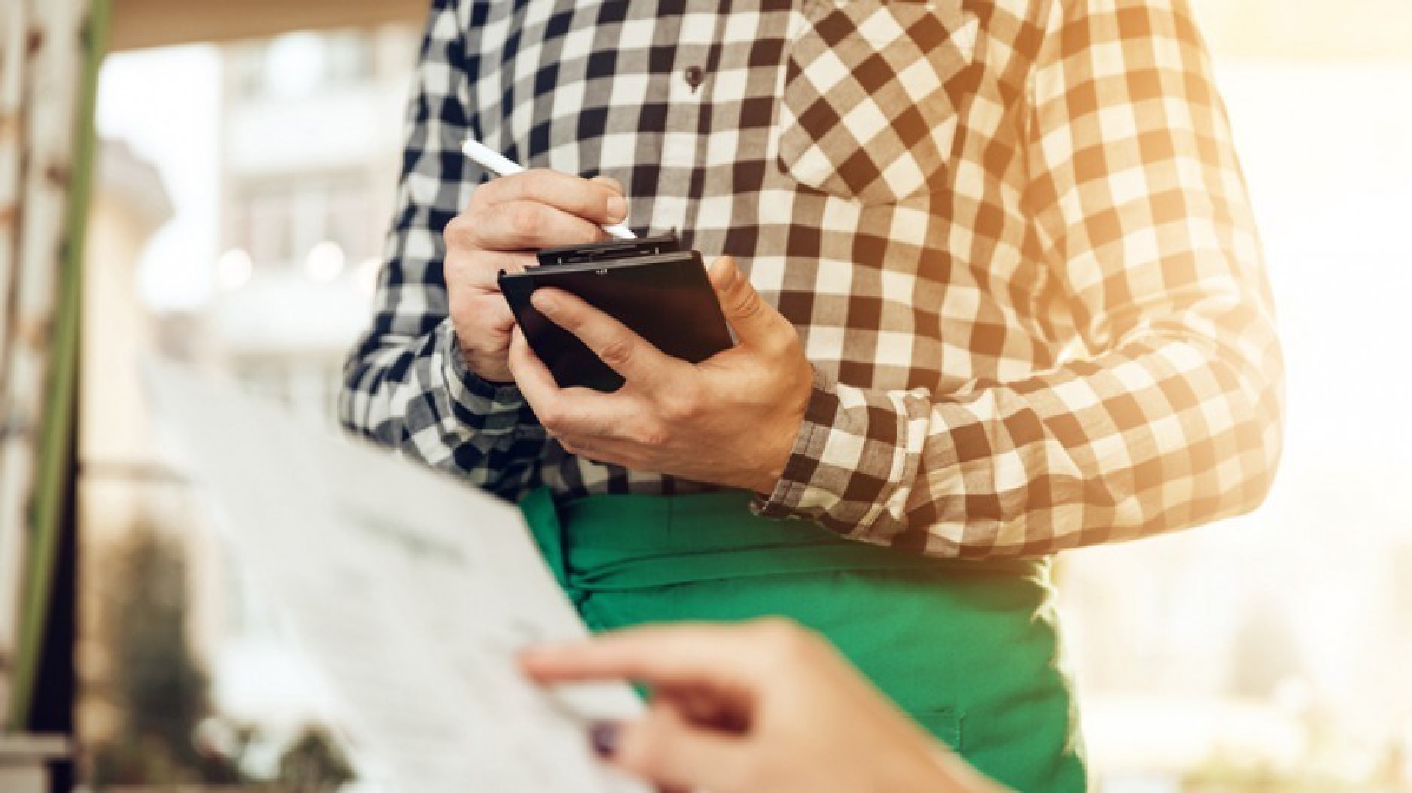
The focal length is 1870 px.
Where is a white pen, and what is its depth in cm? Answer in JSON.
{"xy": [515, 167], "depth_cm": 100.9}
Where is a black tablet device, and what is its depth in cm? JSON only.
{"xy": [626, 297], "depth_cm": 91.5}
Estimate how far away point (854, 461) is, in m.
0.996
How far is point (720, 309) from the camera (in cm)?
91.5
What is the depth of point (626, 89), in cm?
118.1
